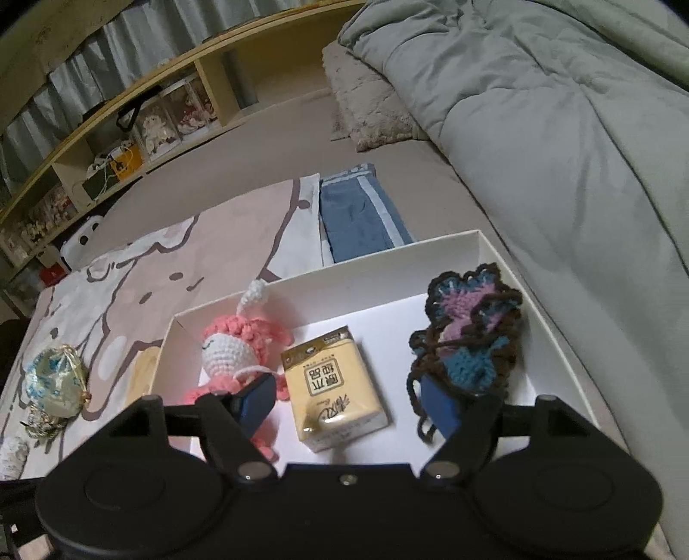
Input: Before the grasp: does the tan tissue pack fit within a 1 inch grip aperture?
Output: no
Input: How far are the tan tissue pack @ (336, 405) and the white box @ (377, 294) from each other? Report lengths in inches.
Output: 4.1 inches
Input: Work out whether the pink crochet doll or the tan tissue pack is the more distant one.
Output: the pink crochet doll
